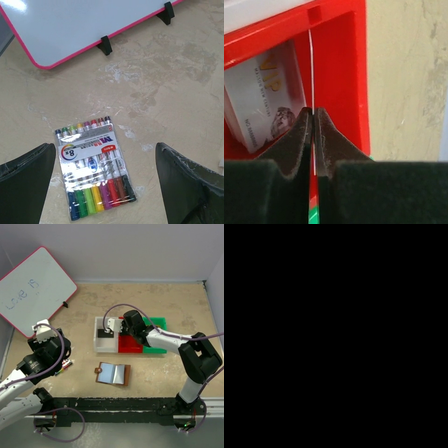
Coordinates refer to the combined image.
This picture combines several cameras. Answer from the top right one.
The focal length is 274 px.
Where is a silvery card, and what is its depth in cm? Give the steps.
Pixel: (261, 95)
Edges: (224, 118), (301, 82)
Span in pixels = sqrt((301 - 224)**2 + (118 - 82)**2) = 85 px
Real span ~ 5.8 cm
Depth = focal length * real span / span in pixels = 274 * 5.8 / 85 = 18.7 cm
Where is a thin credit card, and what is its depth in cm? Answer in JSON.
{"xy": [311, 70], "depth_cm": 18.5}
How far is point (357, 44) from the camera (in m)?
0.144
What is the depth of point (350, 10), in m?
0.130
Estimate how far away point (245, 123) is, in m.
0.177
